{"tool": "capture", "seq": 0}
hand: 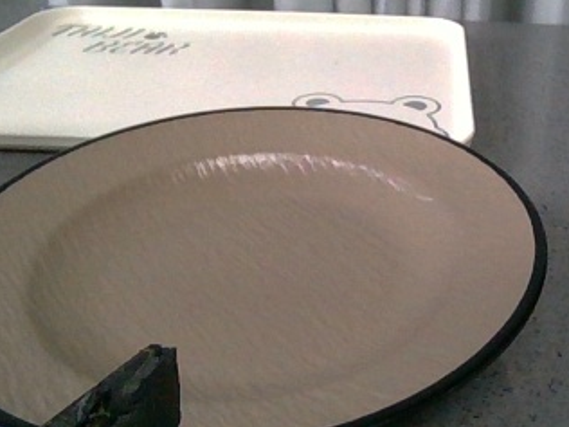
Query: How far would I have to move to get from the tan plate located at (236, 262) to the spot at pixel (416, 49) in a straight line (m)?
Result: 0.345
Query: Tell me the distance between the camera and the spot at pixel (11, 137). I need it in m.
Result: 0.462
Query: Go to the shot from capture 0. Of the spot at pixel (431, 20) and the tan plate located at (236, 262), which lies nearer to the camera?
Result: tan plate located at (236, 262)
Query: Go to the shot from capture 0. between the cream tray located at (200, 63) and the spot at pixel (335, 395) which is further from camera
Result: cream tray located at (200, 63)
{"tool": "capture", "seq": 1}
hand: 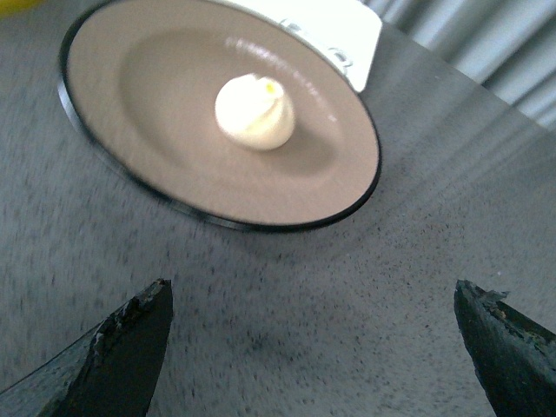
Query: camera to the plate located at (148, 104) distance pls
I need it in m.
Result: 0.232
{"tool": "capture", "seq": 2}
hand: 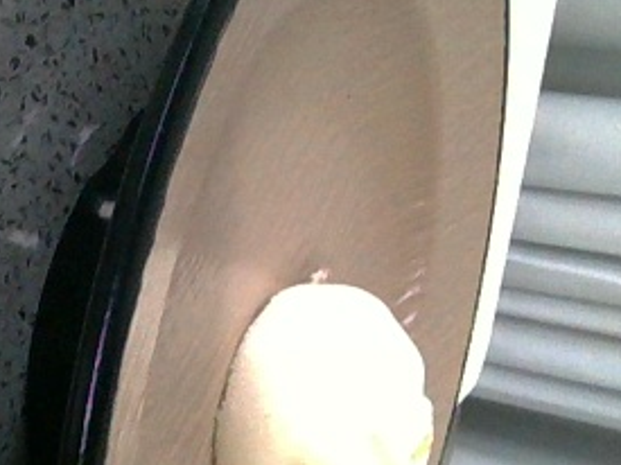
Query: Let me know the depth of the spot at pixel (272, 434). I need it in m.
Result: 0.172
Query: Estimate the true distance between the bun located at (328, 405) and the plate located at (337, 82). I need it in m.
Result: 0.074
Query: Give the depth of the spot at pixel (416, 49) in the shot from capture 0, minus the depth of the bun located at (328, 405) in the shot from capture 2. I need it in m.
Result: 0.418
